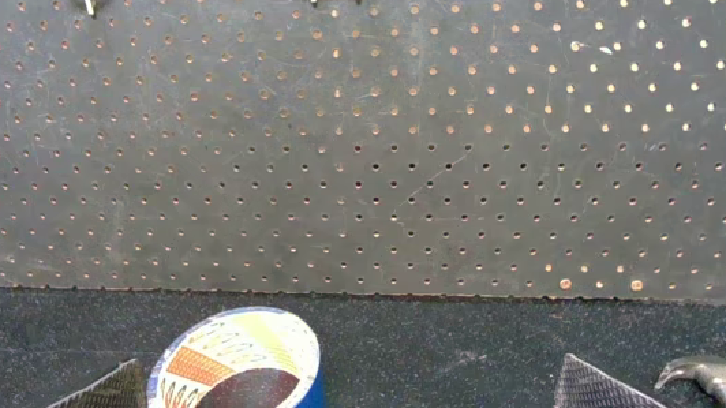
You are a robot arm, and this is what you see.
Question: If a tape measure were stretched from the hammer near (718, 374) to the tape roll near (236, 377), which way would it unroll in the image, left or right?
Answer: Left.

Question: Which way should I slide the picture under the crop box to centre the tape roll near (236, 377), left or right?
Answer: Right.

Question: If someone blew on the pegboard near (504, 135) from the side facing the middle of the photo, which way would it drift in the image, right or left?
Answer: Right.

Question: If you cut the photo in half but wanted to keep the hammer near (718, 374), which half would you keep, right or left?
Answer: Right.

